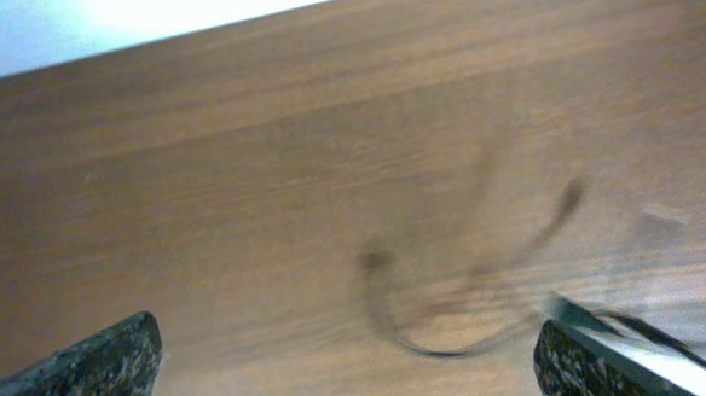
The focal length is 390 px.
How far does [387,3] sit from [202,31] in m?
0.247

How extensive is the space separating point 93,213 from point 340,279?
1.050ft

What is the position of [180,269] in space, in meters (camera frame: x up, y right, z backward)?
(-0.085, -0.203, -0.462)

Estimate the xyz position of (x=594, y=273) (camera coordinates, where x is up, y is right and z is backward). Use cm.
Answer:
(-8.1, 25.9, -41.6)

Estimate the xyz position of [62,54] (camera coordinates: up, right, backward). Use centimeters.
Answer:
(19.0, -38.6, -51.9)

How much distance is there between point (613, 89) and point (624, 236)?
0.561 feet

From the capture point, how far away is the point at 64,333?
1.513 feet

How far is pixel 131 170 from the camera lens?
49.3cm

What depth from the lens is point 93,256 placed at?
47.6 cm

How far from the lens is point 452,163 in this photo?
454mm

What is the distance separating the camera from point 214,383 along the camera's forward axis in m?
0.434

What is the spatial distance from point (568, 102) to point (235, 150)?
402mm

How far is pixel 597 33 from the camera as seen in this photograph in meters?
0.467

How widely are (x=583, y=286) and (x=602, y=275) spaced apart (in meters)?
0.024

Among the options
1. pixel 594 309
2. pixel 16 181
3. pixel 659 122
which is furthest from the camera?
pixel 16 181

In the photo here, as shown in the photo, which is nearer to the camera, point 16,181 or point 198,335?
point 198,335

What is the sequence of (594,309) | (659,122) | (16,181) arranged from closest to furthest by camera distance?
(594,309) → (659,122) → (16,181)

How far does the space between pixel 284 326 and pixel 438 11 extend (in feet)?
1.395

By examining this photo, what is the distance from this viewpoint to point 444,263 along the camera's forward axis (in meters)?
0.434

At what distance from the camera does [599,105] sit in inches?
17.72

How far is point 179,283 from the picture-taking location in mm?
459

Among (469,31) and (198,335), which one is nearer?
(198,335)
